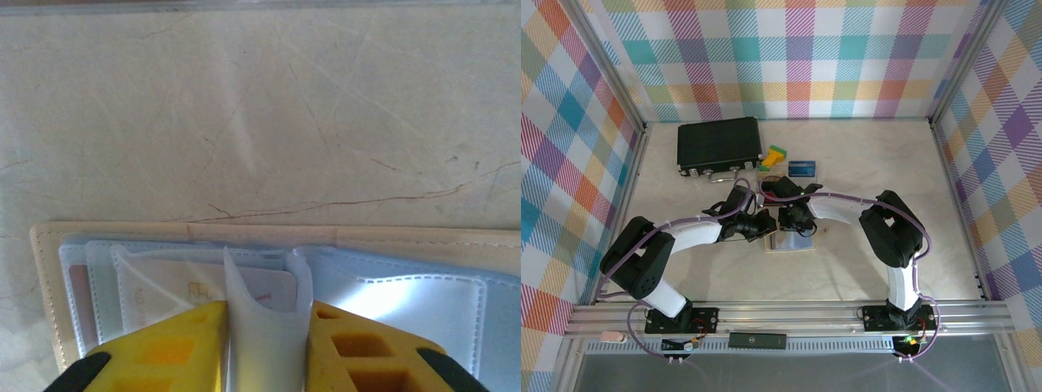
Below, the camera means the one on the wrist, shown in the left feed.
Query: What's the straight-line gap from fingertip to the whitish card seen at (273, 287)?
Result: 1.0 cm
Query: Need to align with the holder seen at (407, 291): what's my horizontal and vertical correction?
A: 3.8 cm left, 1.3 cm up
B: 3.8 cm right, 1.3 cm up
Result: B
